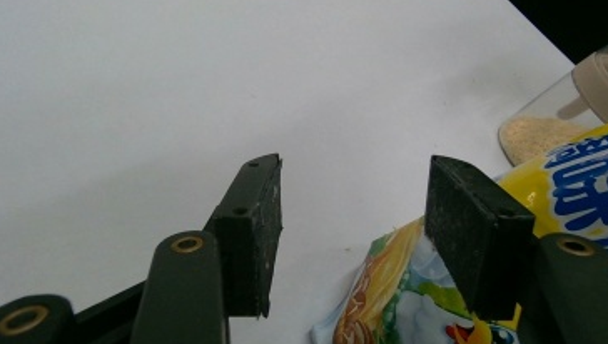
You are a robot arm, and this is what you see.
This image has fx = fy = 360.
- what's the real distance the surface at (455,217) to the surface at (583,80)
Answer in a sentence.
- The straight-line distance between the surface at (455,217) and the surface at (583,80) is 25.4cm.
- Find the distance between the surface at (57,177) and the surface at (146,269). Answer in a sentence.
- The vector from the surface at (57,177) to the surface at (146,269) has a length of 5.6cm.
- Estimate how far from the lens the surface at (146,269) is. Answer in a sentence.
- The camera is separated from the surface at (146,269) by 15.5cm.
- So how far away from us is the surface at (57,177) in this picture? Answer in a sentence.
- The camera sees the surface at (57,177) at a depth of 16.1cm.
- The surface at (256,86): less than 30cm from camera? Answer yes or no.
- yes
- Please tell me the depth of the surface at (583,80) as seen from the camera. Answer in a sentence.
- The estimated depth of the surface at (583,80) from the camera is 25.8cm.
